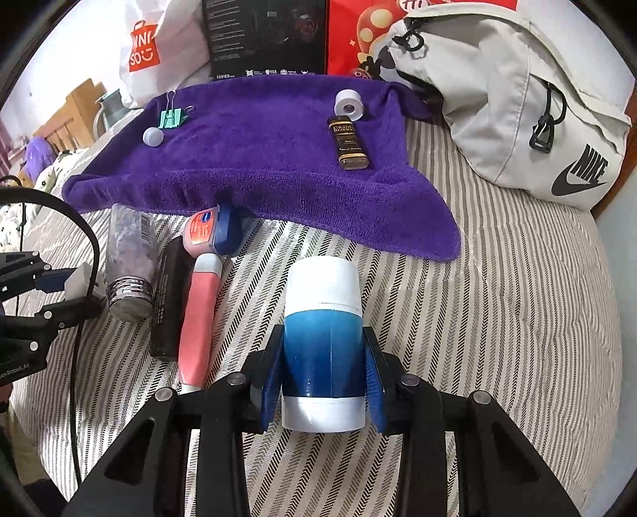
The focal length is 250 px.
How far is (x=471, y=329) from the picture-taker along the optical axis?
12.6cm

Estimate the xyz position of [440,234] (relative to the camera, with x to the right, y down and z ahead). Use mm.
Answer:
(74, -23, 141)

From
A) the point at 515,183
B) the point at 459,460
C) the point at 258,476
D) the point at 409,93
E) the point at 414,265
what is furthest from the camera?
the point at 409,93

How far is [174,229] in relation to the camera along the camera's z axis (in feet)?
0.520

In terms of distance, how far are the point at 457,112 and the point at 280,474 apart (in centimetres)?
31.2

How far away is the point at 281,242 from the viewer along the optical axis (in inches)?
6.01

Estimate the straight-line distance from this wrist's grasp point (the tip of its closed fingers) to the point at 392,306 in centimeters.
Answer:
4.2

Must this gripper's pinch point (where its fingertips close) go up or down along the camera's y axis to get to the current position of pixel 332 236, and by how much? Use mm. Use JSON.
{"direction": "up", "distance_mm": 58}

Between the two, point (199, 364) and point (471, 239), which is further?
point (471, 239)

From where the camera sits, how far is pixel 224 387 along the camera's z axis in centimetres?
7.1

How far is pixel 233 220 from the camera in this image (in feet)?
0.461

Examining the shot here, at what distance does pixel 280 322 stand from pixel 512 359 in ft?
0.484

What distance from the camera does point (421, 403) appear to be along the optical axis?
0.065m

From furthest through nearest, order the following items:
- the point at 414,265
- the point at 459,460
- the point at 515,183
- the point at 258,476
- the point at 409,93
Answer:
the point at 409,93
the point at 515,183
the point at 414,265
the point at 258,476
the point at 459,460

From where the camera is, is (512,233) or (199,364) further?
(512,233)

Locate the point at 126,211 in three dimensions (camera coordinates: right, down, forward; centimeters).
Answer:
(-14.2, -4.3, 13.0)

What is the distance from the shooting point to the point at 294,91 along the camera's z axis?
0.238 metres

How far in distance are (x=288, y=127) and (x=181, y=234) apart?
146 mm

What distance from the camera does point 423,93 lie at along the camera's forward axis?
212 millimetres

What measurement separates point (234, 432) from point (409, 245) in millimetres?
132

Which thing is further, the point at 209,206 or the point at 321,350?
the point at 209,206

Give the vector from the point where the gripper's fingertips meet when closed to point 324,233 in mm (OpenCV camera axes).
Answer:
(-1, -60, 26)

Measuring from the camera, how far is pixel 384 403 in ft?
0.227

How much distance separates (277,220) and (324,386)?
112mm

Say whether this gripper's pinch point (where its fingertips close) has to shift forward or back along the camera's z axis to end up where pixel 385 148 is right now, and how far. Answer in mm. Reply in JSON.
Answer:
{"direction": "forward", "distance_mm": 44}

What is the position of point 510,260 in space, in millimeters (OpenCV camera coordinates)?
(146, -8, 150)
